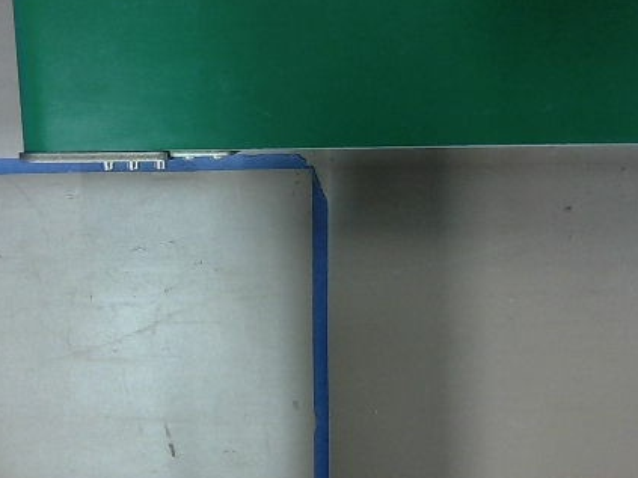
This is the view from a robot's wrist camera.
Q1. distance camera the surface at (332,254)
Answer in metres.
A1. 0.459

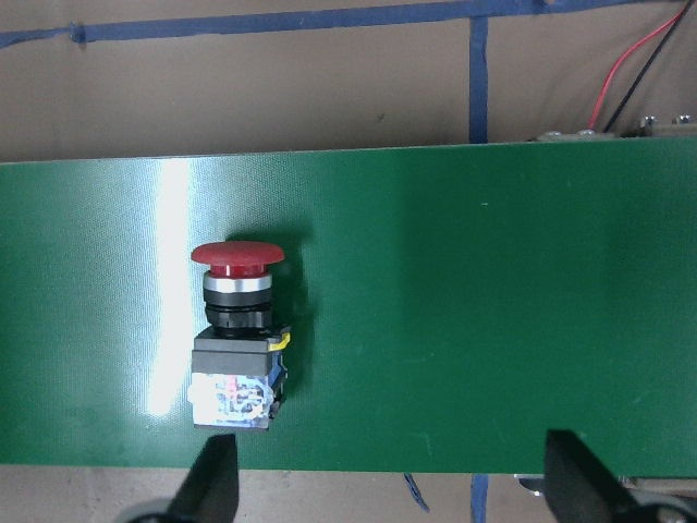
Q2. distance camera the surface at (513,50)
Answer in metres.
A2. 0.282

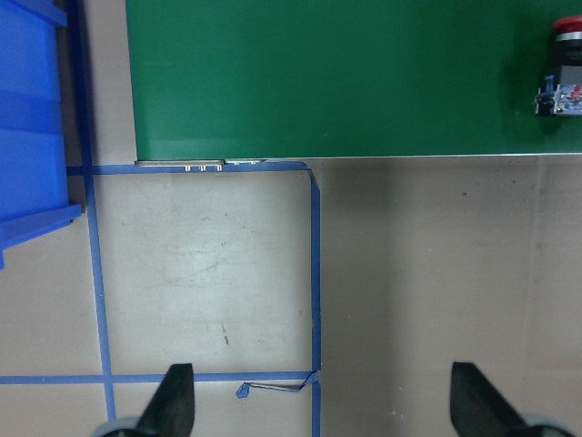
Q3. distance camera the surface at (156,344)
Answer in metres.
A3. 0.481

